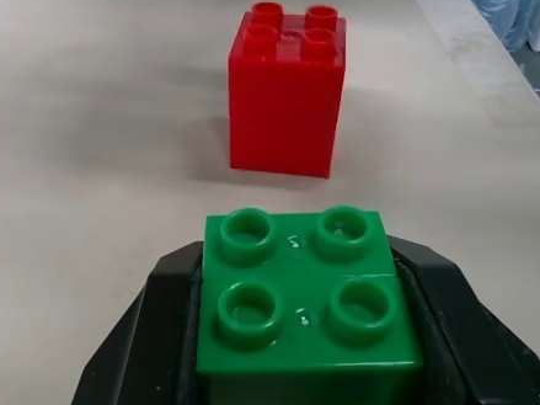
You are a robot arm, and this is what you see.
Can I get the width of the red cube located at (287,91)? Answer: approximately 3.1 cm
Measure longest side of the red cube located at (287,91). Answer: approximately 4.8 cm
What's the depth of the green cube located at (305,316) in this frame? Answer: approximately 7.2 cm
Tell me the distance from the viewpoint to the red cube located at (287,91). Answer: approximately 13.2 cm
